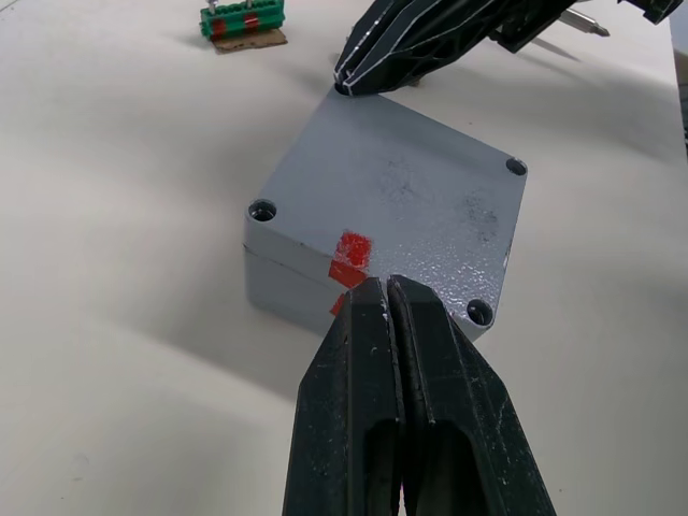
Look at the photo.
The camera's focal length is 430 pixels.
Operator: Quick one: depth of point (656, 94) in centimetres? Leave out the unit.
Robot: 29.2
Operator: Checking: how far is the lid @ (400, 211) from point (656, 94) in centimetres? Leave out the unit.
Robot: 28.1
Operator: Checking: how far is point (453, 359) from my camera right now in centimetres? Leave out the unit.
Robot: 6.6
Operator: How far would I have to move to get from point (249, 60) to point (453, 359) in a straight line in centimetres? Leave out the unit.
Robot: 20.6
